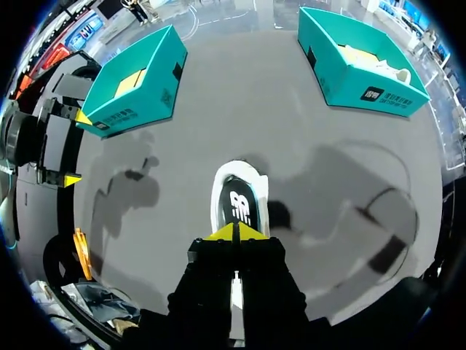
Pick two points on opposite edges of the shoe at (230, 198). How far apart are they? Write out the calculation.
Physical size: about 8.2 cm
Edge pixels: (211, 198), (267, 198)
Size in the image = 267 - 211 = 56 px
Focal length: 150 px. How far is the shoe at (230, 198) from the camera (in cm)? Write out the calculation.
Depth = focal length * physical size / size in the image = 150 * 8.2 / 56 = 22.0 cm
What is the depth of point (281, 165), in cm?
29.8
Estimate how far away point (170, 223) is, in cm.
31.6
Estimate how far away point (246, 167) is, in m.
0.200
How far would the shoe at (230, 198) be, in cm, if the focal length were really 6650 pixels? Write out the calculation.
Depth = focal length * physical size / size in the image = 6650 * 8.2 / 56 = 973.7 cm
